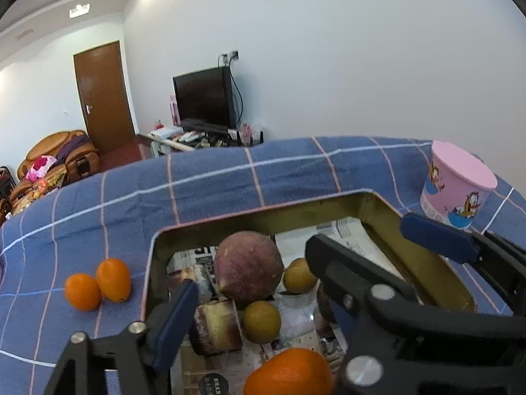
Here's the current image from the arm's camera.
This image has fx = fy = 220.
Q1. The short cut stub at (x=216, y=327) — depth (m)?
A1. 0.11 m

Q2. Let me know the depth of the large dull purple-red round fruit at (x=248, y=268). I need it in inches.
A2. 5 in

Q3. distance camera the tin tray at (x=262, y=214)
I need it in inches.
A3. 7 in

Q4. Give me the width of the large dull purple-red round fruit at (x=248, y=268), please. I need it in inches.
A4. 2 in

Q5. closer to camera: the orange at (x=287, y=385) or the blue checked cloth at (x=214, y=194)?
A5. the orange

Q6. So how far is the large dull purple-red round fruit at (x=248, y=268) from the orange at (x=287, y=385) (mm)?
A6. 72 mm

